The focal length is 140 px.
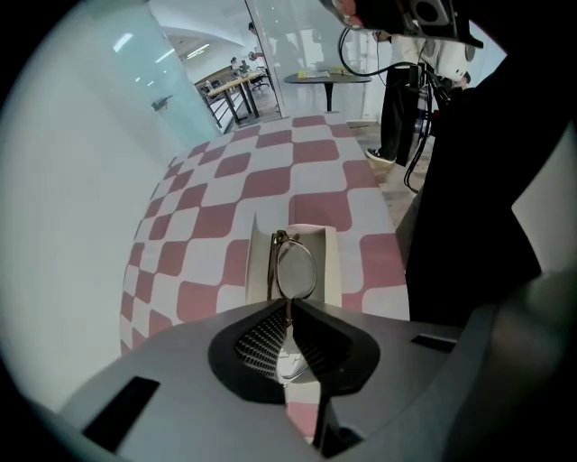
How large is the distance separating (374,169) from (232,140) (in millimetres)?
1387

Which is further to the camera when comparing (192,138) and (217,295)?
(192,138)

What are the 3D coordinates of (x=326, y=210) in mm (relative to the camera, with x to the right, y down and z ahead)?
(54, -32, 179)

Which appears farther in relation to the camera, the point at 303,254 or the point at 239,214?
the point at 239,214

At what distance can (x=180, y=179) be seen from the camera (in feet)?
1.012

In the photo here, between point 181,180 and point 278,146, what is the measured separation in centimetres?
27.6

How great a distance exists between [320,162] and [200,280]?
271 mm

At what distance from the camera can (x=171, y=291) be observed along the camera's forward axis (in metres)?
0.181

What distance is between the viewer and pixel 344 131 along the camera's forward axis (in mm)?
243

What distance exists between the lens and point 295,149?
24.6 centimetres

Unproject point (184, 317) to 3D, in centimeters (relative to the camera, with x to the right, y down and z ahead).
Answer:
(-15.7, 12.8, 16.0)

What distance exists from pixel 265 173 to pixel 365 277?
0.736ft

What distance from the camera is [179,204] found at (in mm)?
261

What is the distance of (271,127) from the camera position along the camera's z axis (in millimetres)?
306

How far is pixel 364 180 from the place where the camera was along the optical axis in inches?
7.31

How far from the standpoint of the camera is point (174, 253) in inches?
8.27

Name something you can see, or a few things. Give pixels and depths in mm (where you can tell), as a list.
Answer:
- single cream case (329, 263): 135 mm
- frosted glass panel (149, 82)

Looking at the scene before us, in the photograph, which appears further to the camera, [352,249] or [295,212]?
[295,212]
